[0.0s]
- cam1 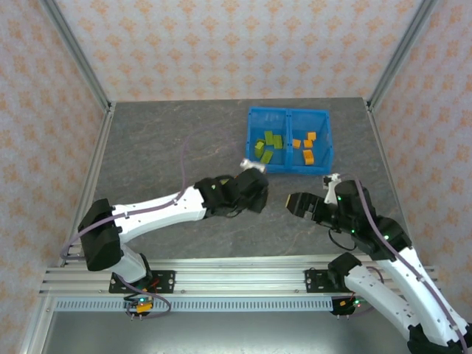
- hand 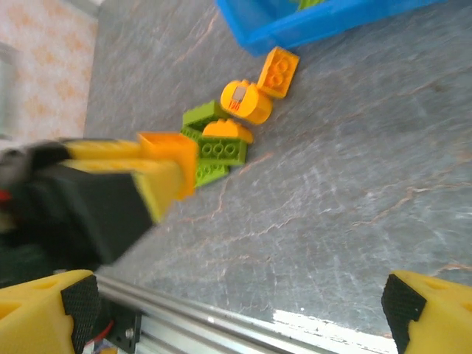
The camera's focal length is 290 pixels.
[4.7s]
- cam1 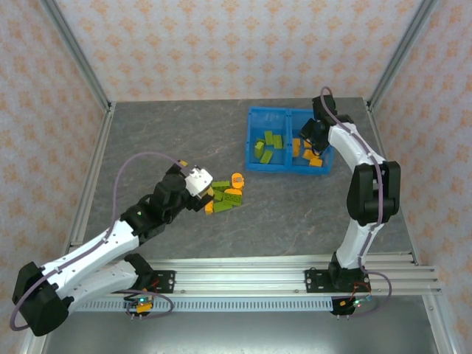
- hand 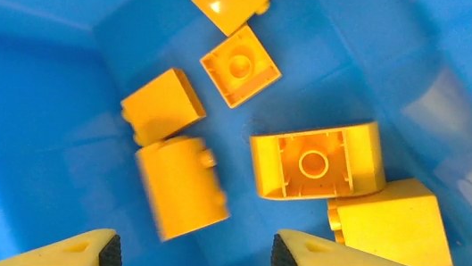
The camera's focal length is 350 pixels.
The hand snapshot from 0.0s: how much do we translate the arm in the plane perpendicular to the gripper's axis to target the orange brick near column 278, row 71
45 mm right, then 33 mm up

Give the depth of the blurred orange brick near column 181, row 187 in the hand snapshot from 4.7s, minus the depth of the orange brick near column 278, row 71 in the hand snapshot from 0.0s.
-160 mm

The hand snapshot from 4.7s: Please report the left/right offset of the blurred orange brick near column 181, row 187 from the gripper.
7 mm left

